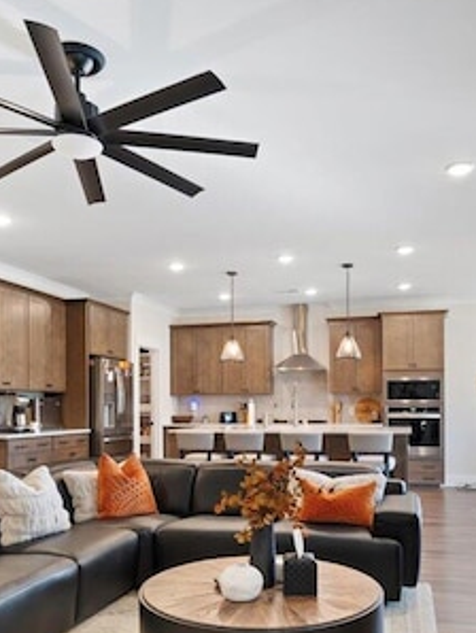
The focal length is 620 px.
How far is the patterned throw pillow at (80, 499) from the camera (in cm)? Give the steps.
Edges: (78, 469), (78, 523)
Actual size: about 38.5 cm
Apparent size = 523 - 469 = 54 px
Distance = focal length * actual size / apparent size = 620 * 38.5 / 54 = 442.0 cm
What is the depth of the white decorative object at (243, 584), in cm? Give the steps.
Edges: (215, 582), (264, 582)
Actual size: about 19.8 cm
Apparent size = 264 - 215 = 49 px
Distance = focal length * actual size / apparent size = 620 * 19.8 / 49 = 250.5 cm
